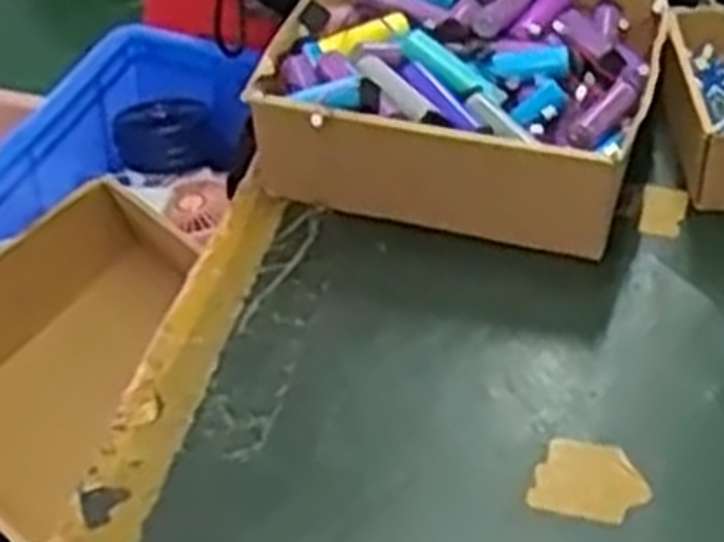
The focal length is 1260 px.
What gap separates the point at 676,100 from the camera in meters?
0.749

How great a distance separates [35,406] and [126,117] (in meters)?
0.325

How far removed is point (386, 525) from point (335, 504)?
2.6cm

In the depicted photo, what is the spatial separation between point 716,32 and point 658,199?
0.142m

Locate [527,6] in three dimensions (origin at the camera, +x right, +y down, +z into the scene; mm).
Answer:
(103, -166, 778)

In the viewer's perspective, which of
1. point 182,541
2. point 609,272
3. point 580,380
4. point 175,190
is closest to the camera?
point 182,541

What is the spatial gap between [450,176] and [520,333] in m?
0.096

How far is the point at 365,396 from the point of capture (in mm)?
610

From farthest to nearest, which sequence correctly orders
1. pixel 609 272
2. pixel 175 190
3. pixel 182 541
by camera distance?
1. pixel 175 190
2. pixel 609 272
3. pixel 182 541

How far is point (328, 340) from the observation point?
63.8 centimetres

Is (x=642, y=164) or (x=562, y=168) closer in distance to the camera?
(x=562, y=168)

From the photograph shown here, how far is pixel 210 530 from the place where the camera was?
0.555 m

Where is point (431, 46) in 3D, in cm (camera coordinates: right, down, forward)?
(4.1, -13.1, 73.2)

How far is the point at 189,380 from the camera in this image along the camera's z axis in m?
0.618

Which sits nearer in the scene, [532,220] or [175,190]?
[532,220]

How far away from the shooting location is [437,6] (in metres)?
0.782

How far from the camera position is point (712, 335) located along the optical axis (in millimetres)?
636

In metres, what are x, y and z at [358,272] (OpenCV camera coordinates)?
(-0.002, 0.001, 0.680)

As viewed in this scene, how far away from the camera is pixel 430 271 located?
686mm

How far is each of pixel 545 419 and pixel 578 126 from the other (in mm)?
178

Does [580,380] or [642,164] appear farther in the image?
[642,164]

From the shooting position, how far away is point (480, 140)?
0.665 m

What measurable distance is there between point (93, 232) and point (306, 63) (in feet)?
0.874
